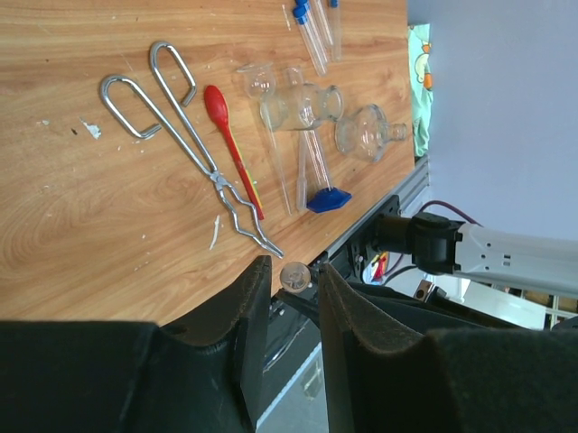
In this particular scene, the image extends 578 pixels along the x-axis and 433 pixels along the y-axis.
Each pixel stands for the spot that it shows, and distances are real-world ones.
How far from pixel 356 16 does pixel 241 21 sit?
24.4 cm

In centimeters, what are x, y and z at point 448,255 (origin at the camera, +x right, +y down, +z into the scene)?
(22.7, 5.3, 51.9)

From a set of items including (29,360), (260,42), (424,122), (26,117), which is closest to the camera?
(29,360)

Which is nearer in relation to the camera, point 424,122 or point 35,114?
point 35,114

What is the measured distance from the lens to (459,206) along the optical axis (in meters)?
0.853

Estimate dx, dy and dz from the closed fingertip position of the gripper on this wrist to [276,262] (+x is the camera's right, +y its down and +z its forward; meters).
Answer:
(-0.020, 0.032, 0.269)

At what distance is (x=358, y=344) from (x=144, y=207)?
0.254 metres

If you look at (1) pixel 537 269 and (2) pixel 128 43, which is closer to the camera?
(2) pixel 128 43

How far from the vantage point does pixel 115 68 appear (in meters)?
0.248

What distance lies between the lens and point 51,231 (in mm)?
227

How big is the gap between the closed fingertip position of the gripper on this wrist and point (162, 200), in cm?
18.0

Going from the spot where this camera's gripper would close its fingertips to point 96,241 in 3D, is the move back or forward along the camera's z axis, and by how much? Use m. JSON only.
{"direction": "forward", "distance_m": 0.101}

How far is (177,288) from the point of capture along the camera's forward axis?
310mm

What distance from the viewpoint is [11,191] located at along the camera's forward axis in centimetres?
20.8

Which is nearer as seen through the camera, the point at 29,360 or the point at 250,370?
the point at 29,360

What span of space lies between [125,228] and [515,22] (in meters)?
0.743

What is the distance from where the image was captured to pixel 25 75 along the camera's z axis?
0.208 metres

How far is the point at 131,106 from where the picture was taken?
0.853ft

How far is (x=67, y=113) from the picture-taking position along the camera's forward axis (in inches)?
8.93

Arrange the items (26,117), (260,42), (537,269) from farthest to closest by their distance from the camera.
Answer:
(537,269)
(260,42)
(26,117)

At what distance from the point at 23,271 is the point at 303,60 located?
0.348 m

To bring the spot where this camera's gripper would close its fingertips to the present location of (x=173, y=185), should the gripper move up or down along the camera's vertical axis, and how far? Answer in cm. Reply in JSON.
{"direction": "up", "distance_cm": 4.7}

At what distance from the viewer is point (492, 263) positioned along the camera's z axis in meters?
0.483

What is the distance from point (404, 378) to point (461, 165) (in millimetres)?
859

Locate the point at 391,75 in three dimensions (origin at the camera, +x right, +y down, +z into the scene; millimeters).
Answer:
(172, -257, 624)

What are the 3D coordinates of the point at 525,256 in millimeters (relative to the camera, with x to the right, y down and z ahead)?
(302, 48, 457)

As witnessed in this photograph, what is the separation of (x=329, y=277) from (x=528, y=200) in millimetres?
812
